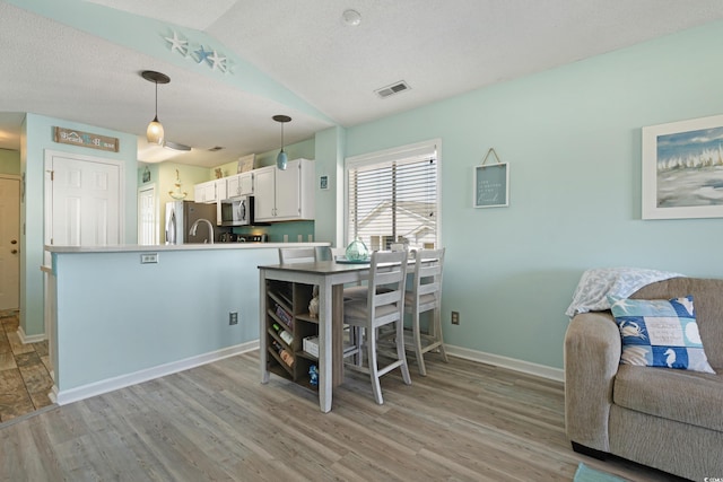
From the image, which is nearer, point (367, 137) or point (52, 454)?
point (52, 454)

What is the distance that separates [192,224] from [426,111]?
3.76 m

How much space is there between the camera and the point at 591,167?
2.54 meters

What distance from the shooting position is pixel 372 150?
3.88m

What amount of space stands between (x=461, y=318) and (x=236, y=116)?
3074mm

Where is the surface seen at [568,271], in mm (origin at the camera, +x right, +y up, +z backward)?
(1582, -233, -2637)

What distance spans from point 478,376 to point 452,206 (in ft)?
4.92

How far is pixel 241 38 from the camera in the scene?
2768 millimetres

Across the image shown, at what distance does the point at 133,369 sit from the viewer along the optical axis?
2.62 metres

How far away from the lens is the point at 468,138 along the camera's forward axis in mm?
3150

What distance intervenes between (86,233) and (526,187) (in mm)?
4758

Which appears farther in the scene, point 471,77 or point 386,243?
point 386,243

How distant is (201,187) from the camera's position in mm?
5883

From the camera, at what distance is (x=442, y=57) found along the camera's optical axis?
8.98 feet

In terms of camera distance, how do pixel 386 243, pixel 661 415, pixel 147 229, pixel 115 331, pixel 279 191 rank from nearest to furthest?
pixel 661 415
pixel 115 331
pixel 386 243
pixel 279 191
pixel 147 229

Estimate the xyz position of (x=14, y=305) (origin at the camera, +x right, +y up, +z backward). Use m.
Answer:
(-5.28, -0.98, -5.25)

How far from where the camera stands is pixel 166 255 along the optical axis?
2.79 metres

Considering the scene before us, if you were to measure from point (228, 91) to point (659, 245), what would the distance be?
3510 mm

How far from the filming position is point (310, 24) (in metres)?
2.54

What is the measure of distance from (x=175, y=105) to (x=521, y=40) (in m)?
3.05

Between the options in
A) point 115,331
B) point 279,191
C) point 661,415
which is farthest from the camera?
point 279,191

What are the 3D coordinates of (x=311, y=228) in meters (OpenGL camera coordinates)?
(-0.68, 0.17, -4.70)

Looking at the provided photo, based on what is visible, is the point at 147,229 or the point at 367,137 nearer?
the point at 367,137
